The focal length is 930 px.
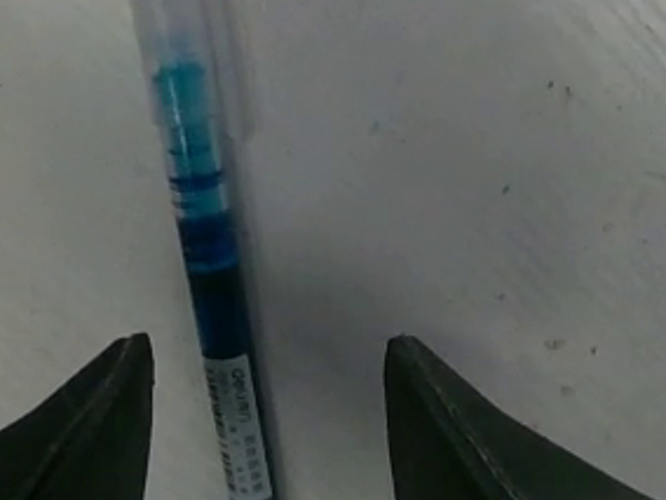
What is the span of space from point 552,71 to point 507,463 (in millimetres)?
74

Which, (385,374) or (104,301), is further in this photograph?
(104,301)

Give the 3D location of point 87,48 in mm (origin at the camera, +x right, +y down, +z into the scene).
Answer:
(-42, -34, 152)

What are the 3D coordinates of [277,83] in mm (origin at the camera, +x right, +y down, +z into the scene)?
(-9, -28, 151)

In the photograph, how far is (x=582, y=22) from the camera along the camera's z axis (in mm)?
142

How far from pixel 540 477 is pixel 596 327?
78mm

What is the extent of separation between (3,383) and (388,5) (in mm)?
105

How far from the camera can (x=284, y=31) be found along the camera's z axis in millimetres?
147

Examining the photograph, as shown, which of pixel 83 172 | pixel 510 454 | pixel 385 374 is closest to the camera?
pixel 510 454

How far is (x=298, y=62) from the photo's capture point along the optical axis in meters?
0.149

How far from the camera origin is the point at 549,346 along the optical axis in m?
0.164

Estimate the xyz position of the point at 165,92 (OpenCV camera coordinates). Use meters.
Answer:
(-0.028, -0.026, 0.149)

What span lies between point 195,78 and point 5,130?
0.038 meters

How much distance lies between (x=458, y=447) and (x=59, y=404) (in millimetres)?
45

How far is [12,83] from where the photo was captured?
156 millimetres

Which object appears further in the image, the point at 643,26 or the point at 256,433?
the point at 256,433

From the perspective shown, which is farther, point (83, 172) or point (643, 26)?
point (83, 172)

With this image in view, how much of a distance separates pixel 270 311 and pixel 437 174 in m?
0.039

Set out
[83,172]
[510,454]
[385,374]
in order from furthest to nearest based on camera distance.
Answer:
[83,172] > [385,374] > [510,454]

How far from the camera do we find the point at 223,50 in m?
0.150

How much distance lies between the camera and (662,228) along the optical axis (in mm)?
153

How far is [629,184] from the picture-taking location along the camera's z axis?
151 millimetres

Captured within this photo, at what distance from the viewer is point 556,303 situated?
16.0cm
